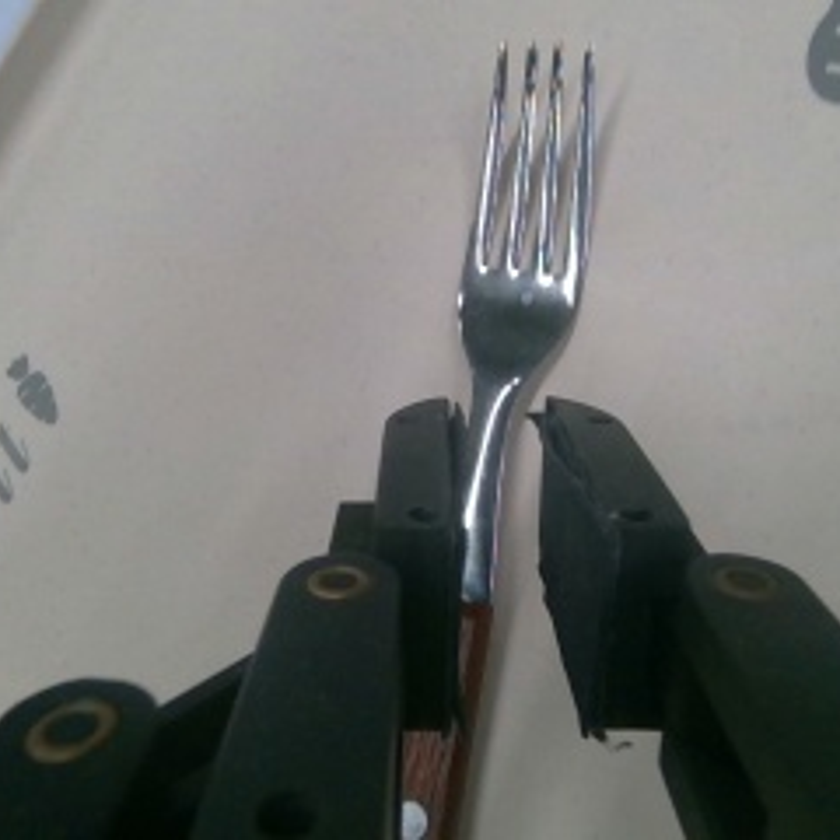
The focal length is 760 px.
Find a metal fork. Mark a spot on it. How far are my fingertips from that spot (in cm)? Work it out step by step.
Where the fingertips would meet: at (482, 470), depth ≈ 11.4 cm
Metal fork: at (523, 285), depth ≈ 15.4 cm
Ahead = object depth − fingertip depth = 15.4 − 11.4 = 4.0 cm
Right of the fingertips ≈ 1.2 cm
Down from the fingertips ≈ -3.5 cm
Distance = √(ahead² + right² + down²) = √(4.0² + 1.2² + (-3.5)²) = 5.4 cm
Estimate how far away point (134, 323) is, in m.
0.17
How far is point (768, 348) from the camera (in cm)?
14.2
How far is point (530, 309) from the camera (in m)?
0.15
